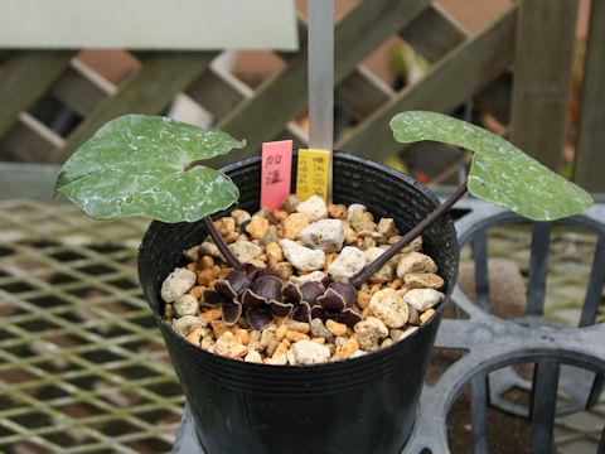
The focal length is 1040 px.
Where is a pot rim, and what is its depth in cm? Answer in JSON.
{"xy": [342, 362], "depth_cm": 33.8}
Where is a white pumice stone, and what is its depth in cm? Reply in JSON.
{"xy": [324, 235], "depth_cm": 40.9}
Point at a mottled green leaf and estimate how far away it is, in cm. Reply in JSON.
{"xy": [497, 167], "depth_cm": 36.6}
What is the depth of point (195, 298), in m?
0.397
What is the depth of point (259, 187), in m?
0.436
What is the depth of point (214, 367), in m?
0.347
